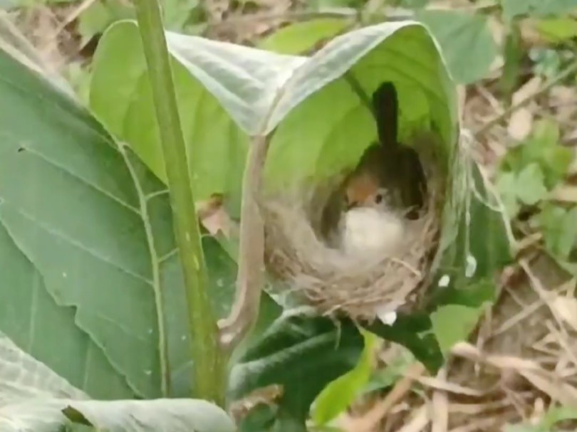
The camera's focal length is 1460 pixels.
Question: distance camera the small bird located at (377, 188)
(in millimetres)
Answer: roughly 686 mm

Question: Need the farther of point (182, 204) and point (109, 43) from the camera.
Answer: point (109, 43)

Question: What depth would a depth sensor at the camera report for point (45, 149)? (in millimetres)
Answer: roughly 537 mm

Question: Camera distance of point (340, 126)? (in millimetres)
Answer: roughly 559 mm

Question: Taking depth into account, what's the distance between point (45, 149) and the small bird located at (377, 188)? (in millimetres)
Answer: roughly 199 mm

Question: how far between point (182, 204) and point (340, 126)
(in millimetres)
Answer: roughly 99 mm

